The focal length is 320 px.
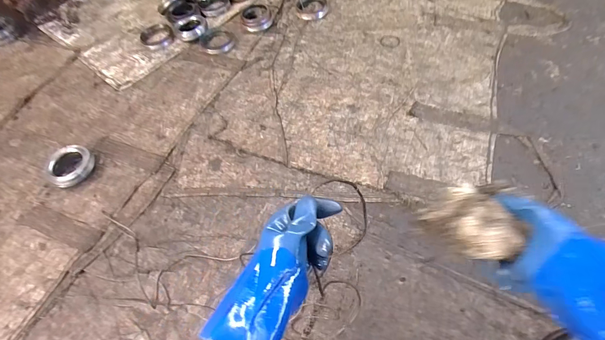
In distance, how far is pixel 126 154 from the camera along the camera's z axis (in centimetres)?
111.9

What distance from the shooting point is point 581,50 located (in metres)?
1.259

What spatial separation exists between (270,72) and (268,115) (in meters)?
0.243

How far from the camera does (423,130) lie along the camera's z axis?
1101 millimetres

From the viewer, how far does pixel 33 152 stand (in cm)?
115.1

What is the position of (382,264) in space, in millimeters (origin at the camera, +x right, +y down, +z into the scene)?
(216, 257, 867)

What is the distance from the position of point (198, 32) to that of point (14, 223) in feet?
3.292

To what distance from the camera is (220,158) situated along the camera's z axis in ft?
3.598

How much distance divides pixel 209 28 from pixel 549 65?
140.9 cm

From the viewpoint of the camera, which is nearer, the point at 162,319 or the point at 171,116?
the point at 162,319

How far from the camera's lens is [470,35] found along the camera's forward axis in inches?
53.30

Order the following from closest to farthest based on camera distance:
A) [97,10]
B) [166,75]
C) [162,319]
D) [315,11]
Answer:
[162,319], [166,75], [315,11], [97,10]

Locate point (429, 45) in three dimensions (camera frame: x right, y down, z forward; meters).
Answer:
(0.527, -0.519, 1.341)

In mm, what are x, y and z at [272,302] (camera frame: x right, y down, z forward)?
(-32, 140, 340)

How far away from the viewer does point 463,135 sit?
1.079 metres

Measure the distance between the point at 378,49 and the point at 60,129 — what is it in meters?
1.289

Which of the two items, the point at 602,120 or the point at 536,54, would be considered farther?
the point at 536,54

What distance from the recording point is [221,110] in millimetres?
1218

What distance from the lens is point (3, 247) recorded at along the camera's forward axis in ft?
3.121

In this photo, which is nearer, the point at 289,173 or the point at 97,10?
the point at 289,173

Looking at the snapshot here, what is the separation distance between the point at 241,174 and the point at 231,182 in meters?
0.043

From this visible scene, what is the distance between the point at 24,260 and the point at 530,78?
1.778 m

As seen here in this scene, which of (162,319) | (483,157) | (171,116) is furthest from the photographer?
(171,116)
